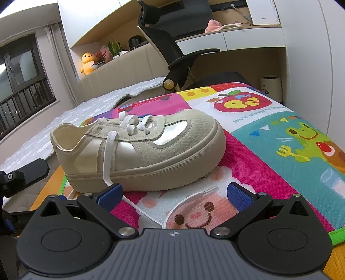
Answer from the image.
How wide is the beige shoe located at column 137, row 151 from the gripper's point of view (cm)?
9.4 cm.
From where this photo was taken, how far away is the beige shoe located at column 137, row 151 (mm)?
170 mm.
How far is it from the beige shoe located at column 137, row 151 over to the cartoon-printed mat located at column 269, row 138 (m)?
0.175 m.
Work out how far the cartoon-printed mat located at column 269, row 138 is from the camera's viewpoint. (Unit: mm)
201 mm.
